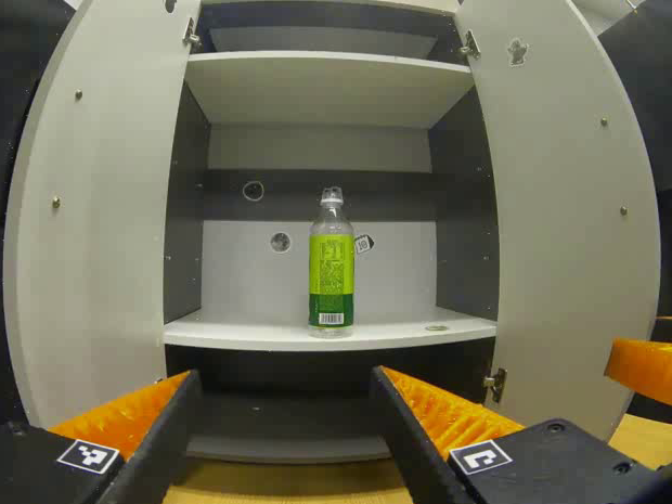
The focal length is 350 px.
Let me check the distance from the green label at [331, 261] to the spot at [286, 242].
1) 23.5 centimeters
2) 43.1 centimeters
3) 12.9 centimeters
1) 23.5 centimeters
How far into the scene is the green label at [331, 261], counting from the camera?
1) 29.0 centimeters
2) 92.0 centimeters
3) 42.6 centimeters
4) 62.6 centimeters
3) 42.6 centimeters
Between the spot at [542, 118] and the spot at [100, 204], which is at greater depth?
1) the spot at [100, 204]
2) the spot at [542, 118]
2) the spot at [542, 118]
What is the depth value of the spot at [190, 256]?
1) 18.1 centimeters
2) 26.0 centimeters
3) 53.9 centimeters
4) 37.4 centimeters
3) 53.9 centimeters
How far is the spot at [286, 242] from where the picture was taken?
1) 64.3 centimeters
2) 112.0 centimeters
1) 64.3 centimeters
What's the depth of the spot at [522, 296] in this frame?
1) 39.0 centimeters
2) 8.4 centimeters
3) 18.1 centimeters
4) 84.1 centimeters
1) 39.0 centimeters
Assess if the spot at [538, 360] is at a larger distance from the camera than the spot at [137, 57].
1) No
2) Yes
2) Yes
